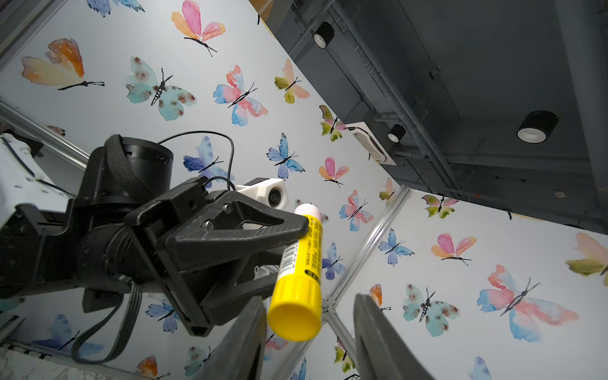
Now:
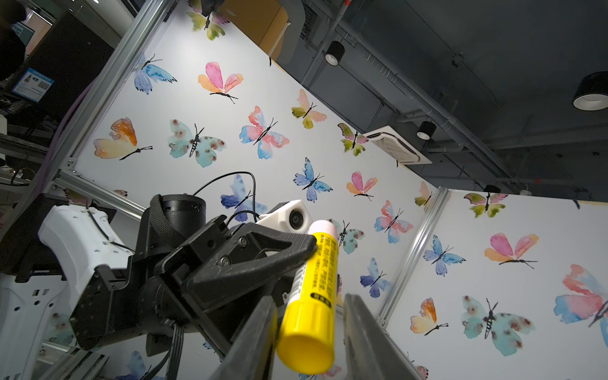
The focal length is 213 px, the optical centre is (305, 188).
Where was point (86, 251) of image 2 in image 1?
[3, 185]
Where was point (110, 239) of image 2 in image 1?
[37, 176]
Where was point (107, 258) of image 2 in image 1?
[33, 197]
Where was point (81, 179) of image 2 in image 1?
[2, 103]
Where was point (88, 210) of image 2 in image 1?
[3, 136]
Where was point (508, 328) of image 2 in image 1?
[439, 314]
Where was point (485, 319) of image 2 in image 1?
[423, 305]
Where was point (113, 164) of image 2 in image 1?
[48, 93]
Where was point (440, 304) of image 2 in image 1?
[386, 290]
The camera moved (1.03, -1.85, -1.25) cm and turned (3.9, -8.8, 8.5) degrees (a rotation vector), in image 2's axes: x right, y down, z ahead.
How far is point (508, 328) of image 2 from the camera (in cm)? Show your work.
In image 1: (439, 314)
Lens distortion: small, but non-square pixels can throw off triangulation
Depth ~ 49.6 cm
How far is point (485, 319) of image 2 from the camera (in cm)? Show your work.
In image 1: (423, 305)
Lens distortion: small, but non-square pixels can throw off triangulation
Depth ~ 54.0 cm
